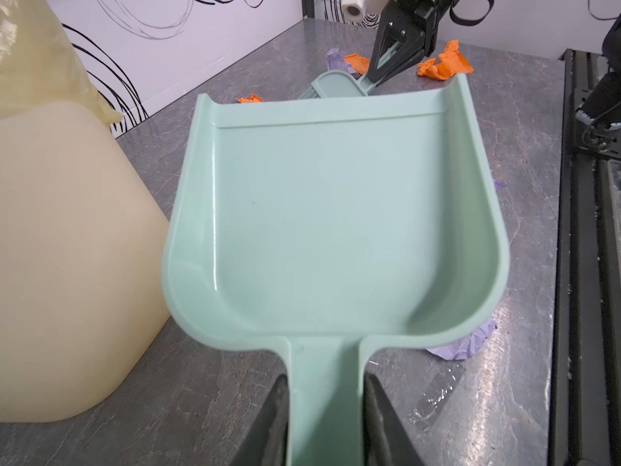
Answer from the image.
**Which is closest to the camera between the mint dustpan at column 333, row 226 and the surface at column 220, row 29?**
mint dustpan at column 333, row 226

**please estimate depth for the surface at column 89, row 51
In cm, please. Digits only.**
47.8

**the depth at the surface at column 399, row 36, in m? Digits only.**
0.341

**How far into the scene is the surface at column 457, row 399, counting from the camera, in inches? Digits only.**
8.8

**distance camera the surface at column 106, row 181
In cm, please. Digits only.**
19.4

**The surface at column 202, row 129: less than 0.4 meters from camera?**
yes

